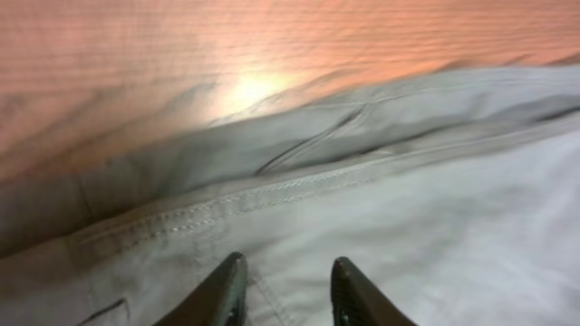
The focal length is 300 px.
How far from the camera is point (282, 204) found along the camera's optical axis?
169 millimetres

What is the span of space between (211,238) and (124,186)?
0.050 m

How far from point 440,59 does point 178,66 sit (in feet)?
0.572

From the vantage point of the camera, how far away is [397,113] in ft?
0.641

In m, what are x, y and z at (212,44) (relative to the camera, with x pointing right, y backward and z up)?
(-0.041, -0.154, 0.063)

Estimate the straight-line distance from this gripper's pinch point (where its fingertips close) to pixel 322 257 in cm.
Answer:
8.9

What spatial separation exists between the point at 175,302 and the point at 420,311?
0.548 ft

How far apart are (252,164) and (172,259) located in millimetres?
63

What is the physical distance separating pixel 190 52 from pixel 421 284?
211mm

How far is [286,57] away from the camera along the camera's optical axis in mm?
168

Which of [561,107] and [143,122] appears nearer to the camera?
[143,122]

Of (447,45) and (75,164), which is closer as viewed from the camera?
(75,164)

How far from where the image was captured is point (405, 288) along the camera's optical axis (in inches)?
8.00

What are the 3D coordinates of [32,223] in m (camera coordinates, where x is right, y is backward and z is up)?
(-0.116, -0.130, -0.027)

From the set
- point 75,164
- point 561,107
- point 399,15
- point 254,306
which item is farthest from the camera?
point 561,107

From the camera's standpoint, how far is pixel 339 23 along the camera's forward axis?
0.585ft

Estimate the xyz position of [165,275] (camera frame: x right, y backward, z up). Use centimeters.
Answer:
(-6.3, -14.7, -5.6)

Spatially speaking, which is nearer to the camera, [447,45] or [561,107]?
[447,45]

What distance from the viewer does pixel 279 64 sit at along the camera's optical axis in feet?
0.546

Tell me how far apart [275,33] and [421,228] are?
16.1cm

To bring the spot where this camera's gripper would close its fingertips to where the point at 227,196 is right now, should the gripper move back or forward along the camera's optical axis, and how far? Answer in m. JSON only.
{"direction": "forward", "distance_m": 0.062}

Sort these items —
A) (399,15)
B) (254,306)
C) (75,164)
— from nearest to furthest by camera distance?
(75,164)
(254,306)
(399,15)

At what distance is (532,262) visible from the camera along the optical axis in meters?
0.248

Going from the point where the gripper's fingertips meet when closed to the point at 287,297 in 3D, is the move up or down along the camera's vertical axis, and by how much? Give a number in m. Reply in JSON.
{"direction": "down", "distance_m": 0.044}

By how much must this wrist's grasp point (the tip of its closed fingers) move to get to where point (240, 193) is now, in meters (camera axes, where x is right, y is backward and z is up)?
(-0.027, -0.065, 0.018)

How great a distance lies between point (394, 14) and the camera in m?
0.192

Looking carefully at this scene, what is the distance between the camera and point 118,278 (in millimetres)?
140
